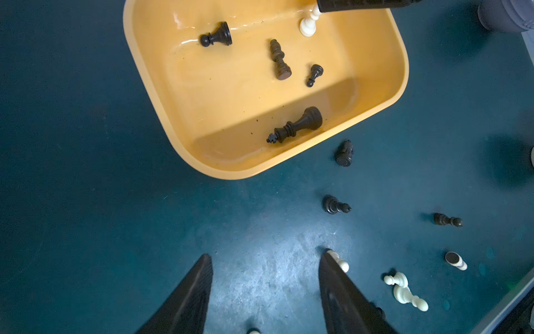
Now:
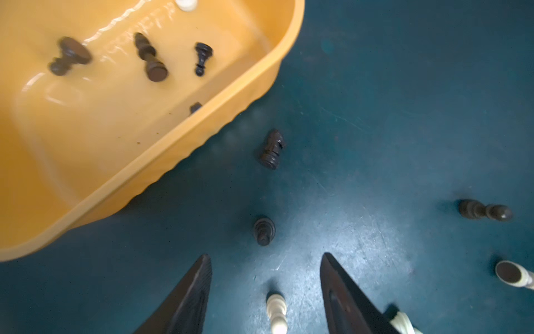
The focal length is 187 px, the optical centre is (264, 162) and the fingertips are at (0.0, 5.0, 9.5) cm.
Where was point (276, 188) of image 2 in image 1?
[341, 179]
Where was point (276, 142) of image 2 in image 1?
[350, 149]
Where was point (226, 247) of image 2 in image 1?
[304, 211]
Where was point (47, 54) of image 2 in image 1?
[203, 27]
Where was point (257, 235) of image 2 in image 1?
[330, 207]
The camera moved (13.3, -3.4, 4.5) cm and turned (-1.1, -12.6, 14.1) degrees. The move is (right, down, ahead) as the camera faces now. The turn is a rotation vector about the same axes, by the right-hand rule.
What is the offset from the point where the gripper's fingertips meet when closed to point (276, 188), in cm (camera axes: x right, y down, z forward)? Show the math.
Match in image 1: (341, 179)
Lens distortion: small
Without the rotation = (341, 179) rotated by (1.1, 12.6, -14.1) degrees = (396, 150)
Disparity in x = 396 - 276 = 120 px
Pixels from centre = 396 - 264 = 132 px
Depth = (focal length * move right - pixels from centre * move ahead) / disparity = (187 * 13.3 - 132 * 4.5) / 120 = (2487.1 - 594) / 120 = 1893.1 / 120 = 15.8 cm
Right of the camera = (x - centre x) * depth / focal length = (276 - 264) * 15.8 / 187 = 1.0 cm
Down from the camera = (y - centre y) * depth / focal length = (188 - 162) * 15.8 / 187 = 2.2 cm
From the fingertips = (right, down, depth) - fingertips = (1.0, 2.2, 15.8) - (0.0, 5.0, 9.5) = (1.0, -2.8, 6.3) cm
Between the fingers? no
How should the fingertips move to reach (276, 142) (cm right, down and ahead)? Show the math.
Match in image 1: (350, 149)
Lens distortion: small
Without the rotation = (350, 149) rotated by (1.1, 12.6, -14.1) degrees = (399, 114)
Disparity in x = 399 - 276 = 123 px
Pixels from centre = 399 - 264 = 135 px
Depth = (focal length * move right - pixels from centre * move ahead) / disparity = (187 * 13.3 - 135 * 4.5) / 123 = (2487.1 - 607.5) / 123 = 1879.6 / 123 = 15.3 cm
Right of the camera ≈ 0.9 cm
Down from the camera ≈ -1.5 cm
From the fingertips = (right, down, depth) - fingertips = (0.9, -1.5, 15.3) - (0.0, 5.0, 9.5) = (0.9, -6.5, 5.8) cm
Between the fingers? no
